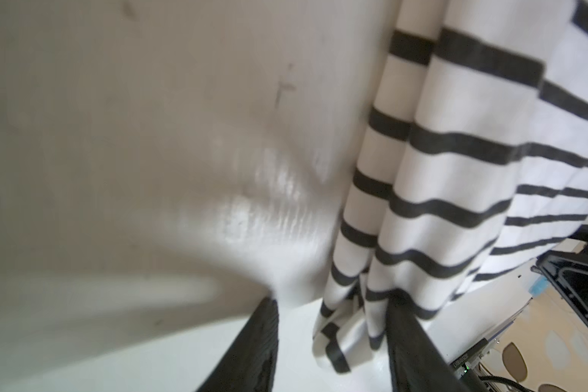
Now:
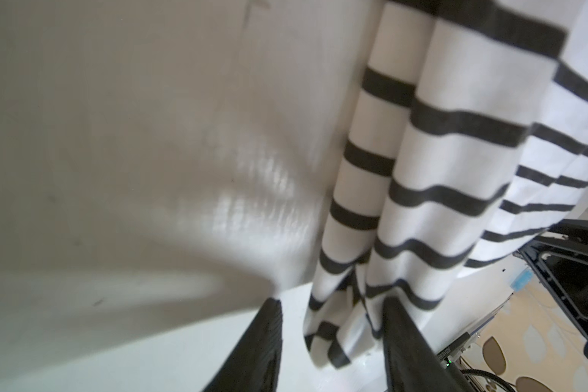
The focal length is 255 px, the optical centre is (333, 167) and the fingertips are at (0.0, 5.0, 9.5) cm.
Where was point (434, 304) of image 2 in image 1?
[433, 313]
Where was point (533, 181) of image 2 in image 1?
[537, 195]
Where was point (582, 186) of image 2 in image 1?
out of view
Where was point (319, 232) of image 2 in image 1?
[331, 249]
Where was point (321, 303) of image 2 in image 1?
[331, 310]
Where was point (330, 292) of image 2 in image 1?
[340, 301]
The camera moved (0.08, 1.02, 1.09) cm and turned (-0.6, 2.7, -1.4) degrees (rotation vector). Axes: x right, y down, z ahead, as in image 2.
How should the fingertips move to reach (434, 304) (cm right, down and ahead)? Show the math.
In image 1: (433, 313)
Lens distortion: small, but non-square pixels can throw off triangulation
Depth ≈ 8.6 cm
Right of the camera ≈ 3.4 cm
Down from the camera ≈ 4.3 cm
From the fingertips = (right, down, depth) - fingertips = (3.4, 4.3, 8.6) - (0.0, 5.0, 9.5) = (3.4, -0.7, -0.9) cm
Would the fingertips close on that exact spot? maybe
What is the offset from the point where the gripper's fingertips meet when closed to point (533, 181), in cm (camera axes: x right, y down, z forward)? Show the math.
In image 1: (537, 195)
Lens distortion: small
Corrected for the turn = (537, 195) rotated by (0.6, -2.7, 1.4) degrees = (517, 196)
Disparity in x = 517 - 533 = -16 px
Pixels from centre = 517 - 333 = 184 px
Depth = (focal length * move right - pixels from centre * move ahead) / disparity = (255 * 0.08 - 184 * 1.09) / (-16) = (20.4 - 200.56) / (-16) = -180.16 / (-16) = 11.3 cm
Right of the camera = (x - centre x) * depth / focal length = (533 - 333) * 11.3 / 255 = 8.9 cm
Down from the camera = (y - centre y) * depth / focal length = (181 - 167) * 11.3 / 255 = 0.6 cm
From the fingertips = (right, down, depth) - fingertips = (8.9, 0.6, 11.3) - (0.0, 5.0, 9.5) = (8.9, -4.4, 1.8) cm
Would the fingertips close on that exact spot? no
